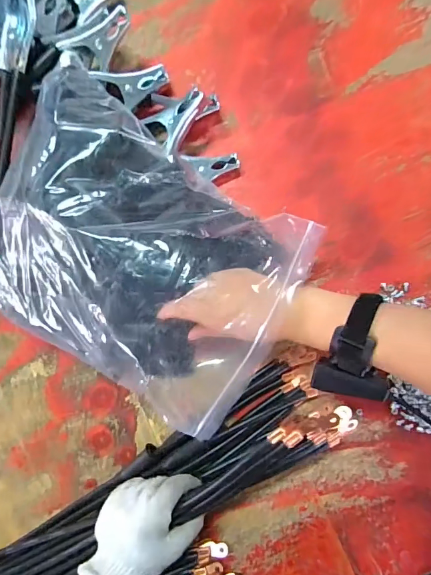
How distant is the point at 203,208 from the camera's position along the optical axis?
0.423 meters

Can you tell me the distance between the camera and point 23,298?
0.409 m

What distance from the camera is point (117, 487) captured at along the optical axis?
0.423 meters

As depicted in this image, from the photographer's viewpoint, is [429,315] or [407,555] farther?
[407,555]

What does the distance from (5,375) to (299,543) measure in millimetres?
442

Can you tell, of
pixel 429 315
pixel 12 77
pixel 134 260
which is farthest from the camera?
pixel 12 77

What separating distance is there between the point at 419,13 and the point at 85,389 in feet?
2.066

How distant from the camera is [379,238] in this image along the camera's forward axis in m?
0.501

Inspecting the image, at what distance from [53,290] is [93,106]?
0.609 feet

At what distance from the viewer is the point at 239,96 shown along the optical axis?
517mm

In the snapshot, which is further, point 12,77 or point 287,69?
point 287,69

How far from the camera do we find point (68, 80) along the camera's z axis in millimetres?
413

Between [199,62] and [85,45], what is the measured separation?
0.140 m

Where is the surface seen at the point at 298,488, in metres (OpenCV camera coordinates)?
(0.108, 0.261, 0.479)

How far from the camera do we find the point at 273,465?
37.1 centimetres

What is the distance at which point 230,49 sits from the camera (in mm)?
519

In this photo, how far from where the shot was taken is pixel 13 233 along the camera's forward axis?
39.6 centimetres

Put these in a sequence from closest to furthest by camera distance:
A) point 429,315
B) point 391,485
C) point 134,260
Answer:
point 429,315 → point 134,260 → point 391,485

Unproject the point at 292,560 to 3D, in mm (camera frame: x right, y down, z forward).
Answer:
(101, 357, 473)

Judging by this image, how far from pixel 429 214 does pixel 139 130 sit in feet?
1.178

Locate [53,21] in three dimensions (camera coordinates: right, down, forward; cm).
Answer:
(-18.0, -29.1, 46.6)

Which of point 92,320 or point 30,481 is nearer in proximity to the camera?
point 92,320

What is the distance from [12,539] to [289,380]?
1.379 feet
